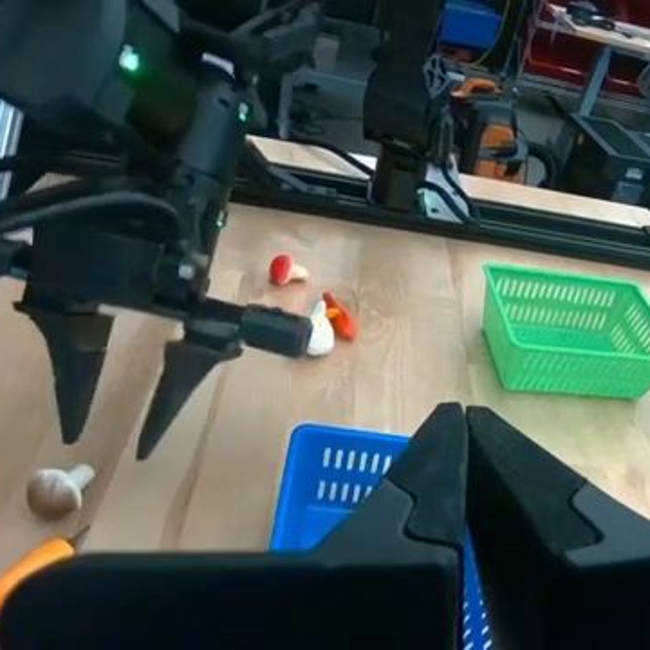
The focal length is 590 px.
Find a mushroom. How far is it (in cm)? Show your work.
Pixel: (56, 486)
Edges: (59, 470), (64, 515)
Size in pixels = √((64 - 59)² + (515 - 470)²) = 45 px
Actual size ≈ 2.5 cm
Depth = focal length × actual size / size in pixels = 590 × 2.5 / 45 = 32.8 cm
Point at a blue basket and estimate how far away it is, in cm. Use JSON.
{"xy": [338, 461], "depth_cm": 33.8}
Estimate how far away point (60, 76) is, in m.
0.227
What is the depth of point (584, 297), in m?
0.543
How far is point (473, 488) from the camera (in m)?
0.090
